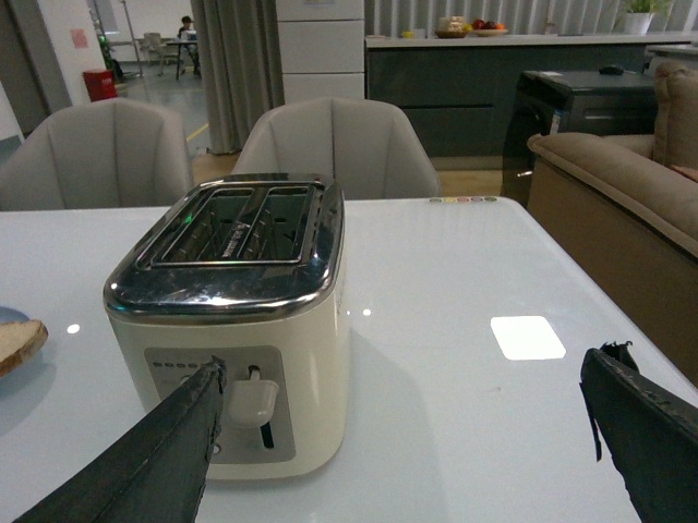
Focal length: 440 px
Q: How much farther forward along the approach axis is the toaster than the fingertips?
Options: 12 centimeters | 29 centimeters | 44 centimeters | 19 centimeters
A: 12 centimeters
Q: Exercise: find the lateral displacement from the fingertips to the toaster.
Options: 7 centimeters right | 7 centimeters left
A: 7 centimeters left
